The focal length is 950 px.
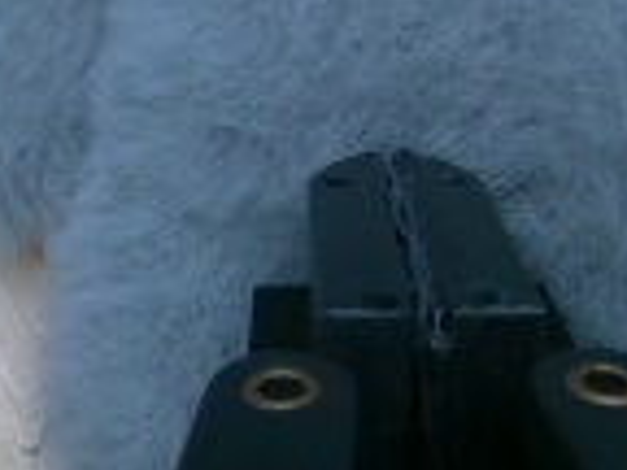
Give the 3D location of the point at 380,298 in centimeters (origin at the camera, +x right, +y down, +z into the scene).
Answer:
(0.6, 0.5, 8.0)

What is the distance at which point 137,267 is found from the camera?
0.346 ft

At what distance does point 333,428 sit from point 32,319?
0.05 m

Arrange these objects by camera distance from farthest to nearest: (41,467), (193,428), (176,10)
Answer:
(176,10), (41,467), (193,428)

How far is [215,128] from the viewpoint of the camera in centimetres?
11.4

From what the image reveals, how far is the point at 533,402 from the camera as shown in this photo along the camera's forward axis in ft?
0.23

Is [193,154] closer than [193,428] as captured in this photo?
No

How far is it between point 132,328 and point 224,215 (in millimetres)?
17

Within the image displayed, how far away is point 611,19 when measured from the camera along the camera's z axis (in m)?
0.12

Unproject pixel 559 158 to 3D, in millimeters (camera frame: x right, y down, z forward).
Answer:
(28, -9, 109)

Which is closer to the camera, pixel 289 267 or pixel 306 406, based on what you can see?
pixel 306 406

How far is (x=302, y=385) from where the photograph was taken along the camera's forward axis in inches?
2.85

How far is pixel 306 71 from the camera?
11.7 centimetres

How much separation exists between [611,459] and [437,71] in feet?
0.21

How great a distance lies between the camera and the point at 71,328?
0.10m

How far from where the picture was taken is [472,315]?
7.7 centimetres

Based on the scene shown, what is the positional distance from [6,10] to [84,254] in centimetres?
4.0

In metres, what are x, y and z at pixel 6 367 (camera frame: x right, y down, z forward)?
(-0.038, 0.016, 0.117)

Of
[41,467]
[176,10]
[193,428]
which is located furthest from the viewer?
[176,10]

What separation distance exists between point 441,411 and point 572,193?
39mm

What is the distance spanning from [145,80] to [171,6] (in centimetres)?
1.2

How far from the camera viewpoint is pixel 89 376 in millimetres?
100
